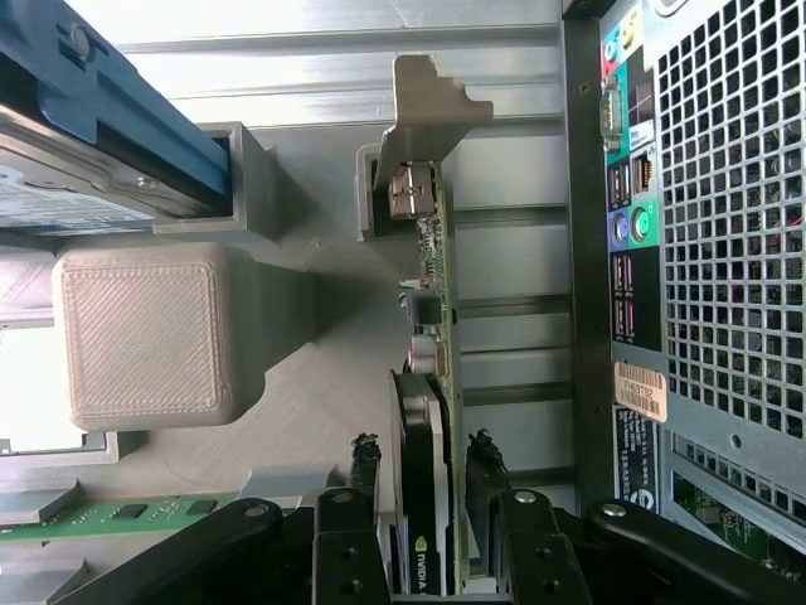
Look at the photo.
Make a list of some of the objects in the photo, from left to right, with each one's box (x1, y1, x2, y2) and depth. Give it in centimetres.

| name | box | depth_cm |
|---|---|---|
| green circuit board | [0, 494, 237, 546] | 20.0 |
| green circuit board | [417, 163, 467, 586] | 13.8 |
| computer case | [563, 0, 806, 581] | 15.0 |

